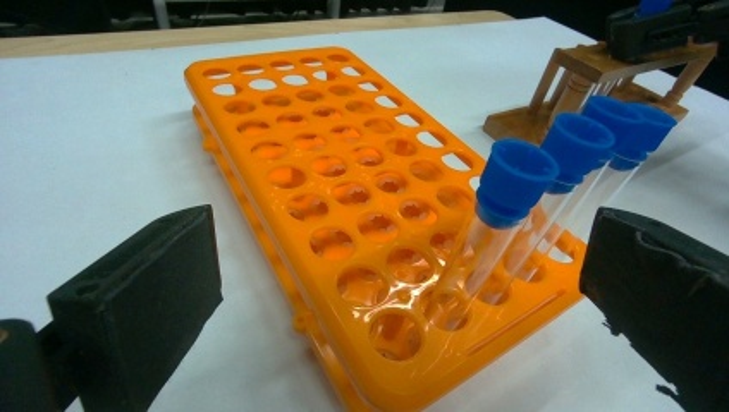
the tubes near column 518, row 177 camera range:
8.5cm.
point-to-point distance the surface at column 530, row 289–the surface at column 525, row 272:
0.9cm.
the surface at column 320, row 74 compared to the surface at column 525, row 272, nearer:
The surface at column 525, row 272.
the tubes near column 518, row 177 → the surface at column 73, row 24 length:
186.0cm.
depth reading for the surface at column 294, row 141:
20.1cm.
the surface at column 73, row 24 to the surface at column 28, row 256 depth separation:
121.3cm.
